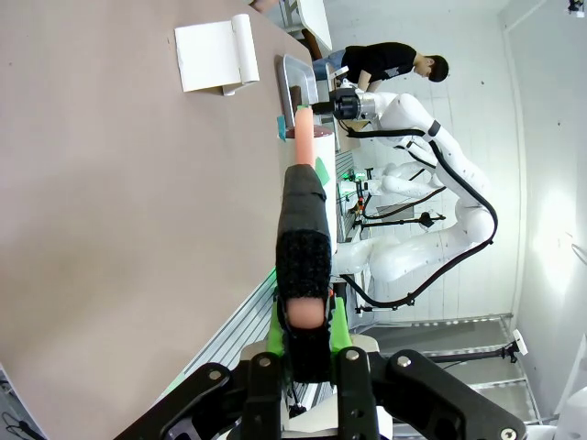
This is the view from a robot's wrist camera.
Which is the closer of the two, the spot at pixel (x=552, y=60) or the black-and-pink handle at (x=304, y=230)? the black-and-pink handle at (x=304, y=230)
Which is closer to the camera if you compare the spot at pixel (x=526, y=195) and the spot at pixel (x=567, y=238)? the spot at pixel (x=567, y=238)
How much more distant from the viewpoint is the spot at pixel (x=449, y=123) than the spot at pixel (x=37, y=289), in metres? 3.25m
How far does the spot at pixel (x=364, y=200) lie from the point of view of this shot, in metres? 2.87m
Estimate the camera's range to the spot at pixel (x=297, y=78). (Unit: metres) 0.97m
